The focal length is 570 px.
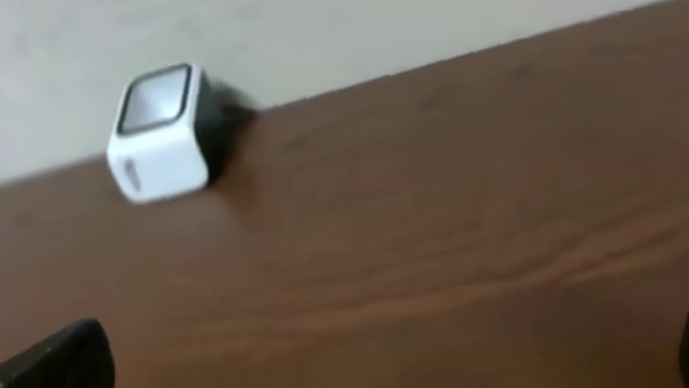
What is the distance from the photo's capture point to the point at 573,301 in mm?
294

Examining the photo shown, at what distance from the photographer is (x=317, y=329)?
0.342m

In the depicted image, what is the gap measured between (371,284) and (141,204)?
28.2cm

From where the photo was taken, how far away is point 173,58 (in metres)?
0.612

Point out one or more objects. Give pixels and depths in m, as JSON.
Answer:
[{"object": "scanner", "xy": [160, 133], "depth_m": 0.506}]

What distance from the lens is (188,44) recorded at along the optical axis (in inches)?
23.71

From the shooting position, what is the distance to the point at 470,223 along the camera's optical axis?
1.216ft

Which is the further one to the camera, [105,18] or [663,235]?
[105,18]

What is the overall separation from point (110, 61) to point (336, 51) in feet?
0.807

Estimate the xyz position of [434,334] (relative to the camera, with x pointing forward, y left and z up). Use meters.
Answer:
(0.309, -0.049, -0.076)

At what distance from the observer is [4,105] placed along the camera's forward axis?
2.164 feet

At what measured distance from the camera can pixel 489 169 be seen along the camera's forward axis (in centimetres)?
41.1

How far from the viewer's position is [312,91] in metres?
0.625

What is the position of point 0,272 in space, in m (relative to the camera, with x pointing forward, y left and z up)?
(0.528, 0.305, -0.069)

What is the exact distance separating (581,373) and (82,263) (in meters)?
0.405

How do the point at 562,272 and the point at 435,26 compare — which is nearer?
the point at 562,272

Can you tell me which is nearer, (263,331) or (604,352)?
(604,352)

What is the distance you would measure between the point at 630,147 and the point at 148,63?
0.488 meters
